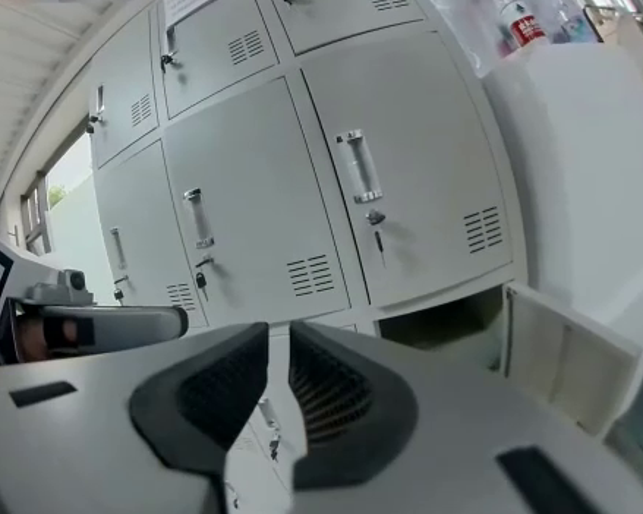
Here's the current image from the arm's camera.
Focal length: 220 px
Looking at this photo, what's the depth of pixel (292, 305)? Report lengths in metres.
around 0.387m
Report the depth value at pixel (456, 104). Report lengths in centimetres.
around 29.0cm
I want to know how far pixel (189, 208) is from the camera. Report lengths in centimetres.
around 36.1cm
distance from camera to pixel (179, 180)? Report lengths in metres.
around 0.358m
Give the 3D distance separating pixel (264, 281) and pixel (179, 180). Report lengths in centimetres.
around 26.2cm
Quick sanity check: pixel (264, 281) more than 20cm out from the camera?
yes
